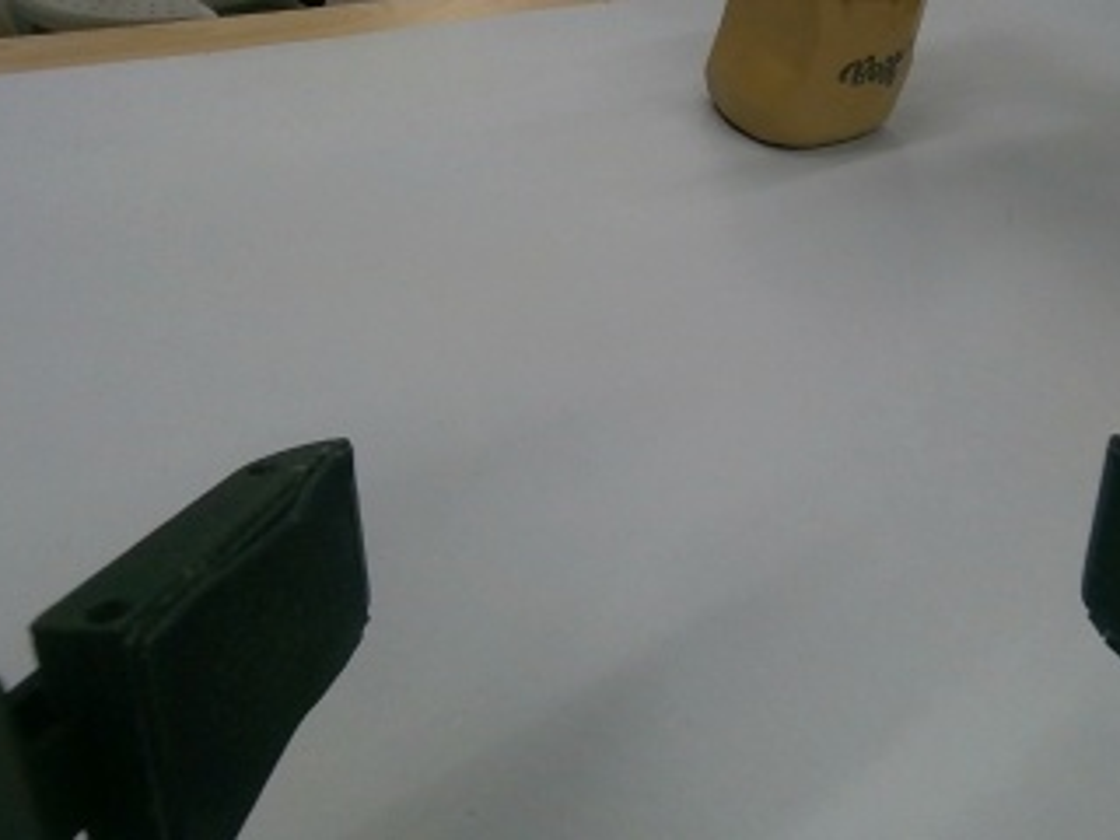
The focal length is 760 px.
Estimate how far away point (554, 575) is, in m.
0.17
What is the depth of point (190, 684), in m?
0.06
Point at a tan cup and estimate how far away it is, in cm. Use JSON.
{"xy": [810, 57], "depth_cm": 28.7}
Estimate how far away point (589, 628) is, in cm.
15.8
